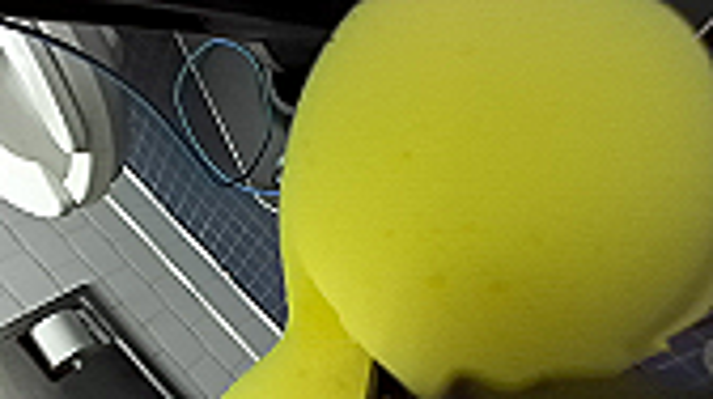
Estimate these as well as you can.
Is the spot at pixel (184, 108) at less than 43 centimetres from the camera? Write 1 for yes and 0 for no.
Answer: 0
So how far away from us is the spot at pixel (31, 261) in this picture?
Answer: about 86.5 centimetres
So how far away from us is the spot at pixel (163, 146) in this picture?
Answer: about 95.3 centimetres
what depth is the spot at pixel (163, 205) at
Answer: about 106.0 centimetres
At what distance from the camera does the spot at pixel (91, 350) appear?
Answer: about 79.5 centimetres
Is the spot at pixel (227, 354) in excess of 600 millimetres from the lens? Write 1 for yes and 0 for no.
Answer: 1
